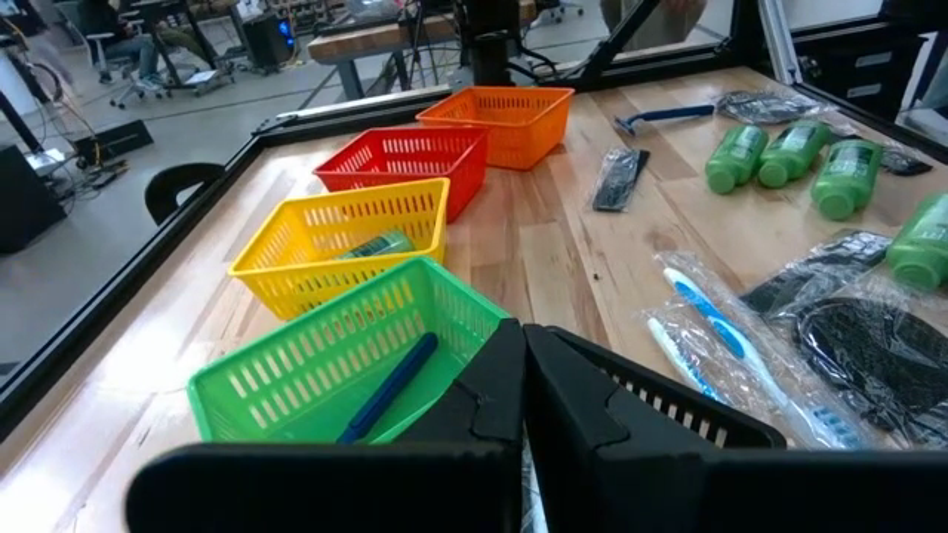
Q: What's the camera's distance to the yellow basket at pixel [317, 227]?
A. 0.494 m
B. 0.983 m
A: A. 0.494 m
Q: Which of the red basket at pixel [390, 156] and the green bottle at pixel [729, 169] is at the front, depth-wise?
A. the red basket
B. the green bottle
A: B. the green bottle
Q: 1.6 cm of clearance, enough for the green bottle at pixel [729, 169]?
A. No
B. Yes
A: A. No
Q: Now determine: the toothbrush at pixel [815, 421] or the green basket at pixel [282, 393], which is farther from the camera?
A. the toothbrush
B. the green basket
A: B. the green basket
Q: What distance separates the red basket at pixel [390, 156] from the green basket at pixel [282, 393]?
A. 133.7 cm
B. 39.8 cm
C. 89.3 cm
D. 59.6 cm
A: B. 39.8 cm
